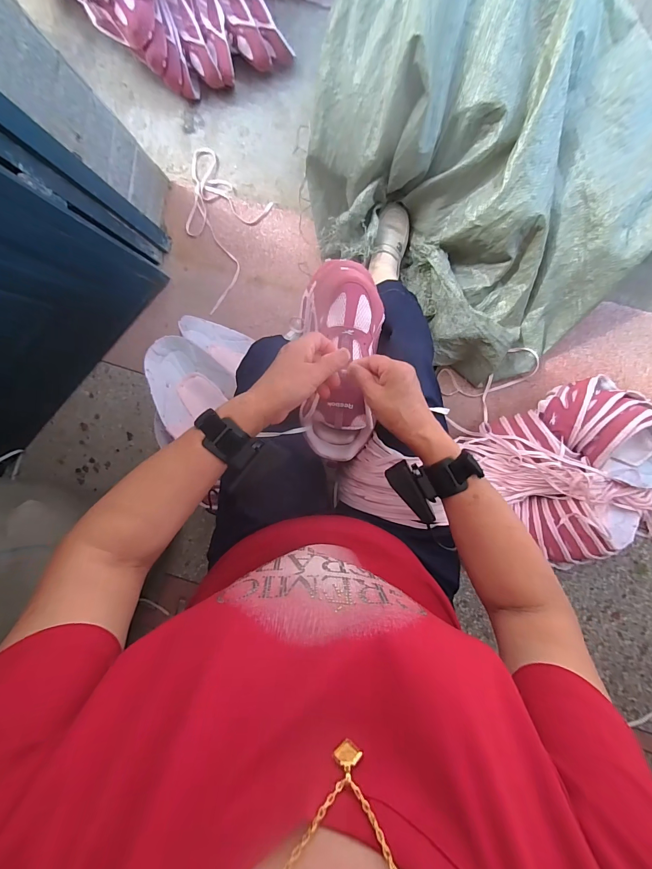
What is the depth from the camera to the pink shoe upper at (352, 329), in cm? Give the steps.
Edge pixels: (345, 260), (342, 463)
Physical size parallel to the image plane ≈ 28.1 cm
Size in pixels = √((345 - 342)² + (463 - 260)²) = 203 px
Focal length ≈ 350 px
Distance from the camera = focal length × physical size / size in pixels = 350 × 28.1 / 203 = 48.4 cm
